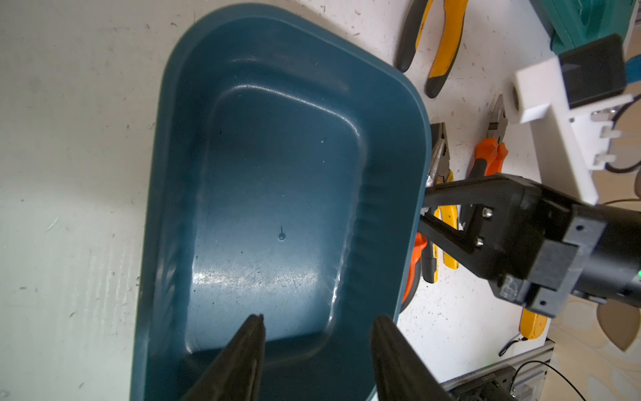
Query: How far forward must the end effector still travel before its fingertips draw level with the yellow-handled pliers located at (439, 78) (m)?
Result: 0.198 m
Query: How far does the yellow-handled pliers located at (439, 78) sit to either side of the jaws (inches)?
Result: right 4.9 in
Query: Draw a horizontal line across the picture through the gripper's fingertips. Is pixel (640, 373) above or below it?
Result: below
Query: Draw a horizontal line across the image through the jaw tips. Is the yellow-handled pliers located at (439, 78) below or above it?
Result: above
